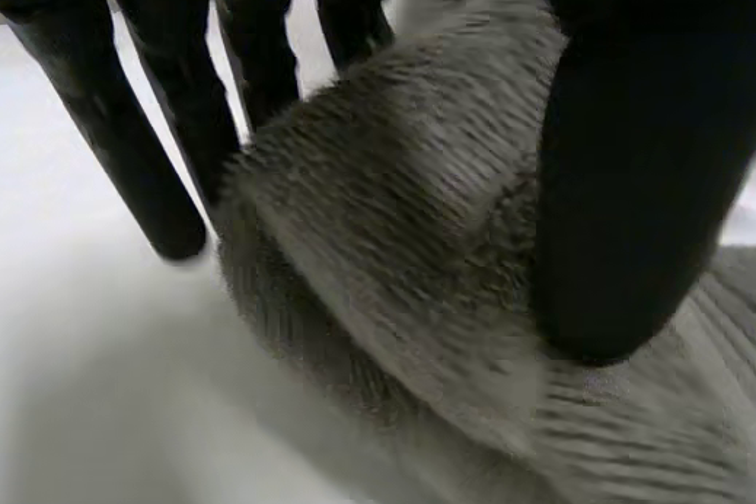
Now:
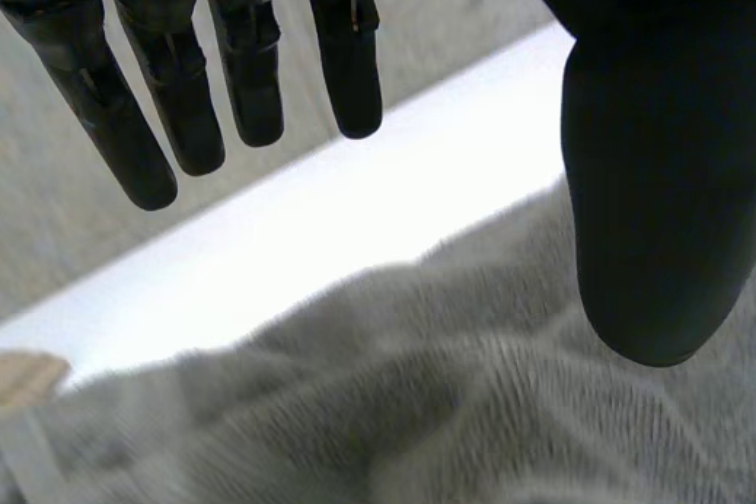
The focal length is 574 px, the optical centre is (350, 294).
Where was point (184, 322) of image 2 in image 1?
out of view
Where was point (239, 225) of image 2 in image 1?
out of view
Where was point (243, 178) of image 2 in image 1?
out of view
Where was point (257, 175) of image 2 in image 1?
out of view
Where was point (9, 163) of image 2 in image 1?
out of view
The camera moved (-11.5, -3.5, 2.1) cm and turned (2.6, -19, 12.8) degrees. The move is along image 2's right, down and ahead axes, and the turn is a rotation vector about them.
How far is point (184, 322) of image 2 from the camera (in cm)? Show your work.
Match in image 1: out of view, so can't triangulate
Estimated depth ≈ 42.1 cm
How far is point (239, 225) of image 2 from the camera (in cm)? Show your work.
Match in image 1: out of view, so can't triangulate
Estimated depth ≈ 54.1 cm
